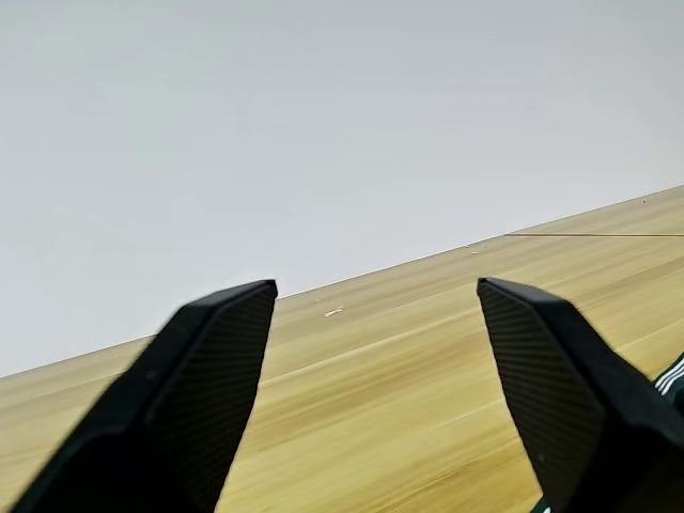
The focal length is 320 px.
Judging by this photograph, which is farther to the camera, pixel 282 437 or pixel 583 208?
pixel 583 208

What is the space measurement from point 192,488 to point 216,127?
53.9 cm

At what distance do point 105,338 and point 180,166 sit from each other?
1.011 ft

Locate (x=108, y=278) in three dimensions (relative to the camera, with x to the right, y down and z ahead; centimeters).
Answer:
(-38.1, 0.7, 50.6)

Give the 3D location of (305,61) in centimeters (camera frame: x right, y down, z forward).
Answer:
(-7.3, -32.9, 50.2)

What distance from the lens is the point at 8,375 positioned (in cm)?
50.6

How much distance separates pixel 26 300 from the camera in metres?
0.48

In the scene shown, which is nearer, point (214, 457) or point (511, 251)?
point (214, 457)

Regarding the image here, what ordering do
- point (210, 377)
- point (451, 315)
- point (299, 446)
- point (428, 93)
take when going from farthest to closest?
point (428, 93) → point (451, 315) → point (299, 446) → point (210, 377)

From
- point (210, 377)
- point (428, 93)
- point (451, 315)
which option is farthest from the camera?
point (428, 93)

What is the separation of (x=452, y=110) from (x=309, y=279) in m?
0.40

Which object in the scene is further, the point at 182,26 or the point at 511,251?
the point at 511,251

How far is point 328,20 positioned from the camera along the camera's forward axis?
0.49 m

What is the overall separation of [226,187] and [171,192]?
0.08 meters

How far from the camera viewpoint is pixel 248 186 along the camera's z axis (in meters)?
0.53

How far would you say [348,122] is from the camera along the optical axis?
1.787ft

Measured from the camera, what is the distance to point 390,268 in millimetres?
651

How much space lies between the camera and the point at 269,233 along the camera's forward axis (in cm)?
55.7

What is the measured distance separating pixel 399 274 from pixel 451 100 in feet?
1.06

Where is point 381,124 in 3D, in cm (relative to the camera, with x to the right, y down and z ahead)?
(5.0, -25.9, 56.0)

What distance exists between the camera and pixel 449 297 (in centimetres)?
47.2

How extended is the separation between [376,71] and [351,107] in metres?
0.07

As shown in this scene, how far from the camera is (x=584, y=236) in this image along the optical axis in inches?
23.69
